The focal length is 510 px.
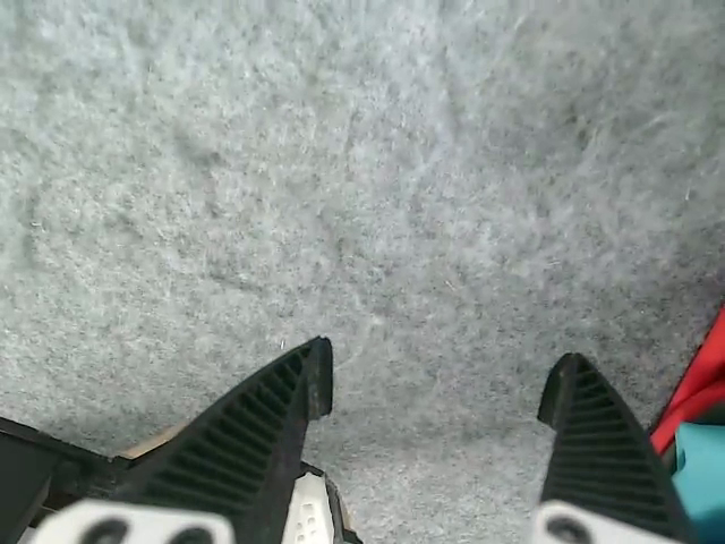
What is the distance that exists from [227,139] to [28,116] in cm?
6.9

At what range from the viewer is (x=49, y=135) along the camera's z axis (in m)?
0.18

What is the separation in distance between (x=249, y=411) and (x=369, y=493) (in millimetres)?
197

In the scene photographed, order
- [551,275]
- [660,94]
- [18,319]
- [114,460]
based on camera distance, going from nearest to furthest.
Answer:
[660,94] < [551,275] < [18,319] < [114,460]

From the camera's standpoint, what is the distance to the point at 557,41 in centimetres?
15.7

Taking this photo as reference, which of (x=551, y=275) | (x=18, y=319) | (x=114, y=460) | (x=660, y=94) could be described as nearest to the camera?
(x=660, y=94)

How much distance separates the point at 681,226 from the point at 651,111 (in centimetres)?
4.6

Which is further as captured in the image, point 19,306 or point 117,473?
point 117,473

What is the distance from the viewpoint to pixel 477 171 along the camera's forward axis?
0.591 feet

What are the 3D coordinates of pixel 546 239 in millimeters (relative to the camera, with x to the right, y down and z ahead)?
(65, -12, 192)

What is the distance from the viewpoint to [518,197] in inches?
7.25

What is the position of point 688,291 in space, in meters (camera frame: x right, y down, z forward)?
(0.123, 0.008, 0.200)

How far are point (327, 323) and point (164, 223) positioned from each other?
0.250 ft

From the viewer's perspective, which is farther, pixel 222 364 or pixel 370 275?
pixel 222 364

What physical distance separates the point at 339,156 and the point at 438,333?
0.09 meters

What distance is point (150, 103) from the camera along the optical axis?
174mm

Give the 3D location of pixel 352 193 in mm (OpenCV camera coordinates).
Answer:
(-7, -29, 187)

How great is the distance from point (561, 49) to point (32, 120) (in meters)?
0.18

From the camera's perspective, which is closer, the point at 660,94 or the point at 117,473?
the point at 660,94

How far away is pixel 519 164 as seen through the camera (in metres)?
0.18

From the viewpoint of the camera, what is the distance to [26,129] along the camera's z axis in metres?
0.18

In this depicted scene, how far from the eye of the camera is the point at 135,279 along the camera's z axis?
21.2cm

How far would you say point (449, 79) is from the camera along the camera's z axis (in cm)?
16.5
